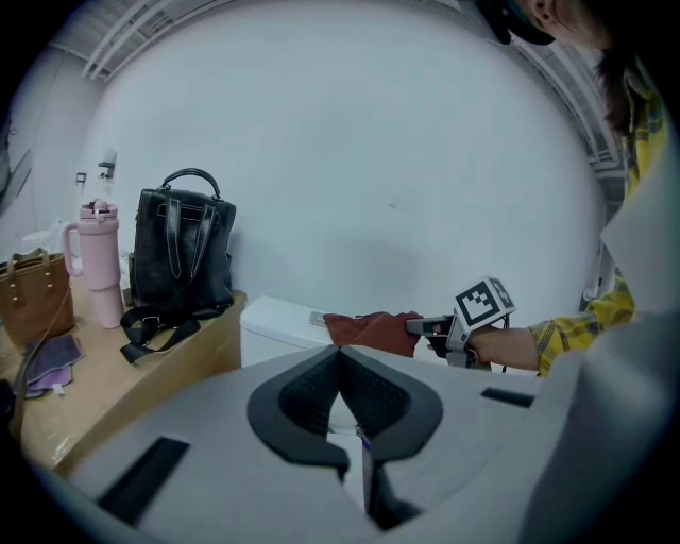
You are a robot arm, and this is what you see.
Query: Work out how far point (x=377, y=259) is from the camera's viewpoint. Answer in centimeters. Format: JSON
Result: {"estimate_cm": 48.3}
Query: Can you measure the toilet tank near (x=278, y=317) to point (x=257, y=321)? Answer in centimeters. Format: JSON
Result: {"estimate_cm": 4.9}
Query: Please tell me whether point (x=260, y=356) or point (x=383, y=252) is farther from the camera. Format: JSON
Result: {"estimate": "point (x=383, y=252)"}
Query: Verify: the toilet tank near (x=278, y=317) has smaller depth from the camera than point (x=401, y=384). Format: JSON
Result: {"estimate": false}
